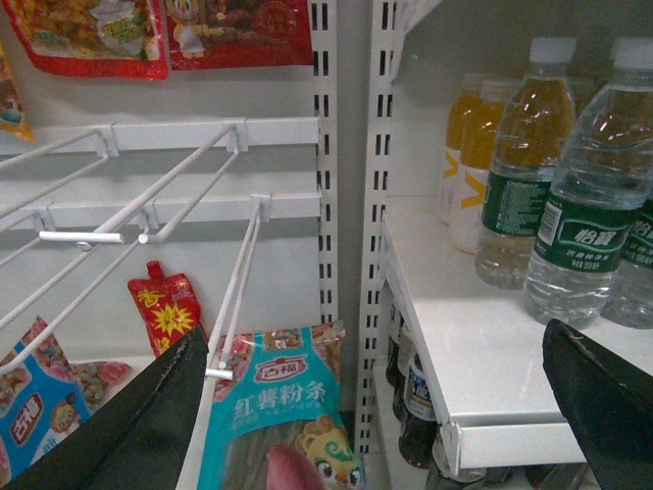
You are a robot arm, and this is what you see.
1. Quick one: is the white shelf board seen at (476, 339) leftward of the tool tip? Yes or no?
No
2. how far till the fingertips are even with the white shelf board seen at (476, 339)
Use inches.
7.5 in
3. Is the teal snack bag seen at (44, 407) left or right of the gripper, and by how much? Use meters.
Left by 0.286 m
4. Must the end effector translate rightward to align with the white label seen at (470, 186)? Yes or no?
Yes
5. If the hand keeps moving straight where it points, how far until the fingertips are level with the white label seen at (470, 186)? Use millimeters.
341 mm
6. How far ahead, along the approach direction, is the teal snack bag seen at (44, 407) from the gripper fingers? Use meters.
0.190 m
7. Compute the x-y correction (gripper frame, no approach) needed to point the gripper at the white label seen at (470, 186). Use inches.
Right by 5.4 in and down by 3.5 in
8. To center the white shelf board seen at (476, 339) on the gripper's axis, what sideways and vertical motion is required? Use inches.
Right by 4.4 in and down by 6.7 in
